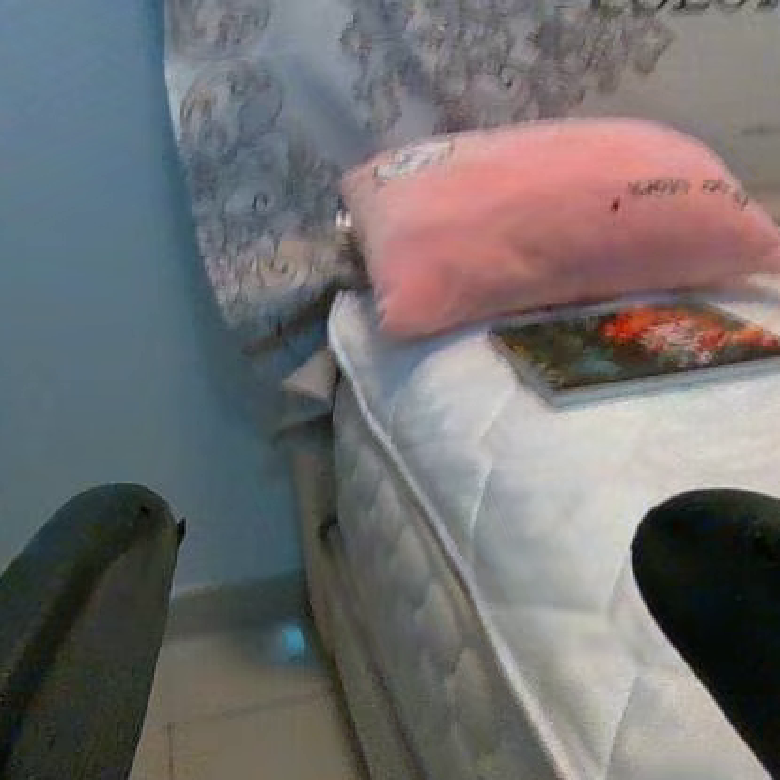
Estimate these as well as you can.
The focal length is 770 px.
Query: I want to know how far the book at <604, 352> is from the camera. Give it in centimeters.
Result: About 60.8 cm from the camera.
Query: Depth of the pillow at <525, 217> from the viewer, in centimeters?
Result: Estimated at 67.5 cm.
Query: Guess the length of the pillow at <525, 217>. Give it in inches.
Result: Somewhere around 13.8 in.
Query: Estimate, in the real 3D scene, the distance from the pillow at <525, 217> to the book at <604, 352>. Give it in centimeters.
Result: Close to 15.2 cm.
